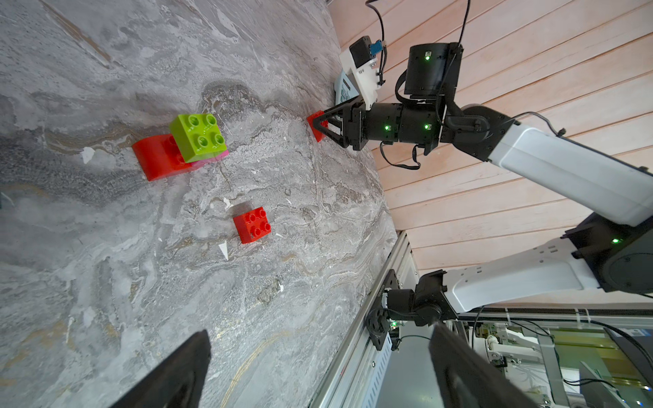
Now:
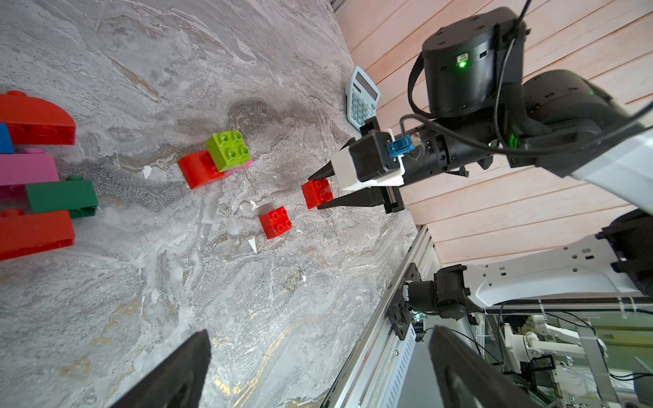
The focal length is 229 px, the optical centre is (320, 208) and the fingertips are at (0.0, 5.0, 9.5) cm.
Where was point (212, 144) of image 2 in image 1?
[178, 128]
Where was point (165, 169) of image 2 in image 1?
[114, 153]
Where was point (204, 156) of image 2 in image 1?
[167, 141]
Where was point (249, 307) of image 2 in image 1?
[215, 324]
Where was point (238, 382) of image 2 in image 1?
out of view
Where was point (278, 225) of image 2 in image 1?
[255, 229]
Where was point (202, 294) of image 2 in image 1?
[156, 312]
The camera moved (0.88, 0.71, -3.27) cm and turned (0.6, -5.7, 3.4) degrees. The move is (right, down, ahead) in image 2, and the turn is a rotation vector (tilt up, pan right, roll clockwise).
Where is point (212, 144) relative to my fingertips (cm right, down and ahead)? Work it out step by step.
Same point in image 1: (178, 128)
Lens distortion: small
Without the rotation = (178, 128) rotated by (-0.6, 5.7, -3.4) degrees = (204, 142)
Disparity in x = 204 - 212 = -8 px, too small to triangulate
Depth by eye ≈ 22.7 cm
Right of the camera ≈ -10.7 cm
Down from the camera ≈ -5.9 cm
Offset = (right, down, depth) - fingertips = (-10.7, -5.9, 22.7) - (0.0, 5.0, 9.5) = (-10.7, -10.9, 13.2) cm
Between the fingers? no
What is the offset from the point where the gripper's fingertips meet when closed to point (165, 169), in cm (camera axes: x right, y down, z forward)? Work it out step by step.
Same point in image 1: (114, 153)
Lens distortion: small
Without the rotation = (114, 153) rotated by (-0.6, 5.7, -3.4) degrees = (150, 170)
Disparity in x = 150 - 165 = -15 px
Pixels from centre = 150 - 320 = -170 px
Depth = (focal length · move right - pixels from centre · move ahead) / disparity = (229 · 0.88 - (-170) · (-3.27)) / (-15) = (201.52 - 555.9) / (-15) = -354.38 / (-15) = 23.6 cm
Right of the camera ≈ -16.0 cm
Down from the camera ≈ -3.8 cm
Offset = (right, down, depth) - fingertips = (-16.0, -3.8, 23.6) - (0.0, 5.0, 9.5) = (-16.0, -8.8, 14.1) cm
Between the fingers? no
